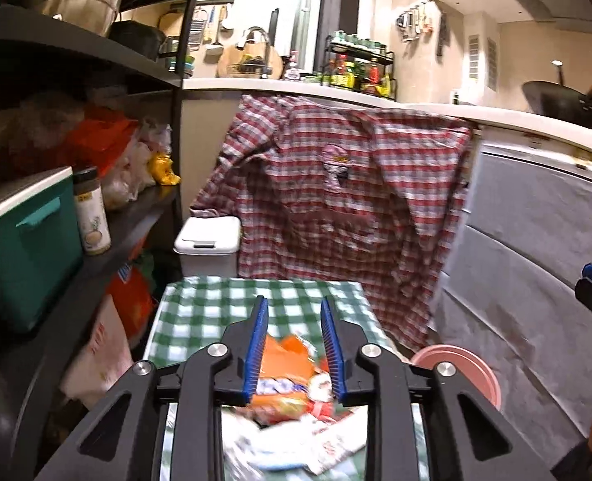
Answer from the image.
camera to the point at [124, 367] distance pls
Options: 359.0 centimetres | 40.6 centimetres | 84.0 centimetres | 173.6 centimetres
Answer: 40.6 centimetres
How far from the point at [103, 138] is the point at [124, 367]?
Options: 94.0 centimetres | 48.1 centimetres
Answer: 48.1 centimetres
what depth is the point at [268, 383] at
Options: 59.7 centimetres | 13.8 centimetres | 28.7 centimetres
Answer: 28.7 centimetres
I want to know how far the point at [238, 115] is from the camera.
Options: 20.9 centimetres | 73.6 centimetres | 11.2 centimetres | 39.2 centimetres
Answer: 73.6 centimetres
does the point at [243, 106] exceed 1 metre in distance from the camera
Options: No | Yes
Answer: No
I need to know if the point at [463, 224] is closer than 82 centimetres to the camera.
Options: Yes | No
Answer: Yes
